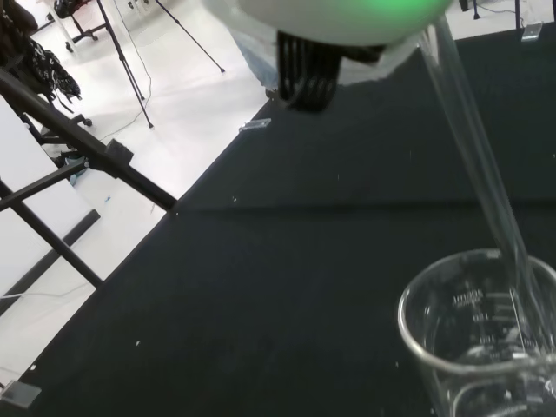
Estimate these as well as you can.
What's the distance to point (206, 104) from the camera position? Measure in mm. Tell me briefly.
Point (206, 104) sits about 3164 mm away.
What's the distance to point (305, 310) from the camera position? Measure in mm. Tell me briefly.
Point (305, 310) sits about 400 mm away.
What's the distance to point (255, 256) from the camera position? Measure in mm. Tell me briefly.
Point (255, 256) sits about 478 mm away.
